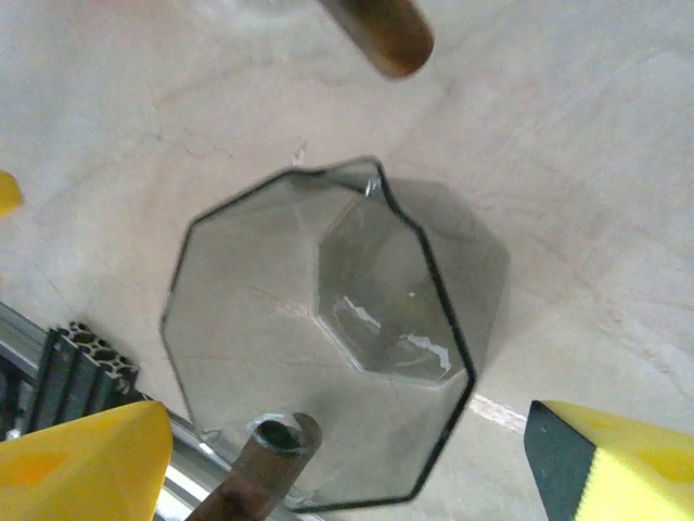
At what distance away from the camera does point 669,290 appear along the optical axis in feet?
0.486

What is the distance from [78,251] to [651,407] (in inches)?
12.20

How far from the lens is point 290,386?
21.4 cm

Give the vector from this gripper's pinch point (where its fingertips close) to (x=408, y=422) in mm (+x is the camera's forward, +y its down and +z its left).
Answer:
(98, 37, -28)

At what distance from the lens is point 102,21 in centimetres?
24.1

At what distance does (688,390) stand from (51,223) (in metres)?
0.346

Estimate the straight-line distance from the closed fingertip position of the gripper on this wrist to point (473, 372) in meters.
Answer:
0.101

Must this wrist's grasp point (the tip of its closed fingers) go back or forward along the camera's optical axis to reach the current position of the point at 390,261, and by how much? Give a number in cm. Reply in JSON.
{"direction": "forward", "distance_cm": 9.3}

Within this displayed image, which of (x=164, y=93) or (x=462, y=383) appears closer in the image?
(x=462, y=383)

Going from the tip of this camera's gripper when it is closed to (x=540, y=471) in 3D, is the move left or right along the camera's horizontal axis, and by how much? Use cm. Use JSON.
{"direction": "right", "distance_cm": 4.0}

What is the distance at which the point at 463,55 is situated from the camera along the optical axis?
0.167 metres

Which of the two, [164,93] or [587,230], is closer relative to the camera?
[587,230]

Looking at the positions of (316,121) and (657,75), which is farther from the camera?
(316,121)

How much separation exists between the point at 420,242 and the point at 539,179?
0.052 m

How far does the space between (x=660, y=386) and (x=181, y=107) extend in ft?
0.814

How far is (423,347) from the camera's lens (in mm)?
185

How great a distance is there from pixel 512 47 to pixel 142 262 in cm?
21.7

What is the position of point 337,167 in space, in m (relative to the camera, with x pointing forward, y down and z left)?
(0.193, -0.043, 0.002)

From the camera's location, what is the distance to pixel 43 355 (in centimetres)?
26.3

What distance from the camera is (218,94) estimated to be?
0.704 feet

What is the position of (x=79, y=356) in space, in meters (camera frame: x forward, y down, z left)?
(0.253, 0.057, 0.157)

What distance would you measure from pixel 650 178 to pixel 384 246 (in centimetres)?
10.0

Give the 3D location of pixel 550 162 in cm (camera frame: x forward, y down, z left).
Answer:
(15.9, -3.7, -7.8)

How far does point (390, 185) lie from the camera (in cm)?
18.4

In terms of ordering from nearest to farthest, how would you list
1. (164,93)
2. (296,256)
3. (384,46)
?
(384,46)
(296,256)
(164,93)

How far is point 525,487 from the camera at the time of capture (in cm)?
17.5

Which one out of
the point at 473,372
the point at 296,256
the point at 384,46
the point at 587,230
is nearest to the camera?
the point at 384,46
